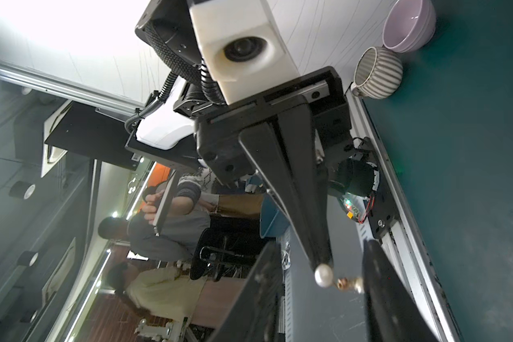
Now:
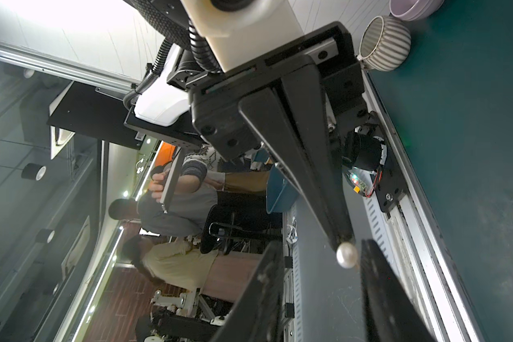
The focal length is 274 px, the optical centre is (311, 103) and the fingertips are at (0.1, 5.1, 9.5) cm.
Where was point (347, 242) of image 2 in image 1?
[325, 264]
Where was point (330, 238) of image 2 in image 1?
[311, 261]
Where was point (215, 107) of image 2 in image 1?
[218, 137]
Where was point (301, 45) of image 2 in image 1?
[297, 85]
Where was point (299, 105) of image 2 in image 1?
[291, 139]
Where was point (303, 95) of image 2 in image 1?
[295, 131]
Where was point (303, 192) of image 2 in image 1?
[290, 218]
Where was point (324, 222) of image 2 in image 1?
[306, 246]
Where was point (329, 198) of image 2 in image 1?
[312, 224]
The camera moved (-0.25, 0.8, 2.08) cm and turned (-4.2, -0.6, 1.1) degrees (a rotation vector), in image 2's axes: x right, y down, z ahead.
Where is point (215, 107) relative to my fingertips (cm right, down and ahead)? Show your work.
Match in image 1: (218, 137)
Lens distortion: small, but non-square pixels can throw off triangulation
Depth ≈ 14.1 cm
Right of the camera = (x - centre x) * depth / focal length = (215 - 311) * 14.1 / 274 = -4.9 cm
Down from the camera = (y - centre y) * depth / focal length = (107 - 103) * 14.1 / 274 = 0.2 cm
From the fingertips = (right, down, depth) - fingertips = (-4.9, 0.2, 14.1) - (0.1, 5.1, 9.5) = (-5.0, -4.9, 4.6) cm
Between the fingers? no
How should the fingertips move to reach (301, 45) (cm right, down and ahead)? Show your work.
Match in image 1: (297, 85)
Lens distortion: small, but non-square pixels can throw off triangulation
Depth ≈ 14.6 cm
Right of the camera ≈ -0.6 cm
Down from the camera ≈ -2.9 cm
From the fingertips = (right, down, depth) - fingertips = (-0.6, -2.9, 14.6) - (0.1, 5.1, 9.5) = (-0.7, -8.0, 5.1) cm
Between the fingers? no
